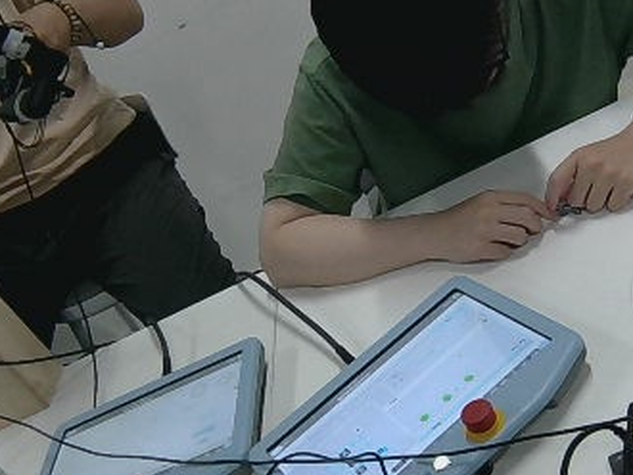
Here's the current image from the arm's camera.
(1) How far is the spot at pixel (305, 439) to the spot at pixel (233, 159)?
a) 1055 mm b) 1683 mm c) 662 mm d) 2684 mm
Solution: b)
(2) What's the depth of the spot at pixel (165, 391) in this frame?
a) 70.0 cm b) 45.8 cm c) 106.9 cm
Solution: c)
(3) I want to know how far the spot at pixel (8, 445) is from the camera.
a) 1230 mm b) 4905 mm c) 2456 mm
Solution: a)
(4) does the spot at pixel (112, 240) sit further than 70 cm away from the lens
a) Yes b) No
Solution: a)
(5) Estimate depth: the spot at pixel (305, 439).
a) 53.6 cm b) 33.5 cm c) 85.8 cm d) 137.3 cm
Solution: c)
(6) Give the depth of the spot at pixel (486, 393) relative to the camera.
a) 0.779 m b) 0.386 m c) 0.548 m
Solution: a)
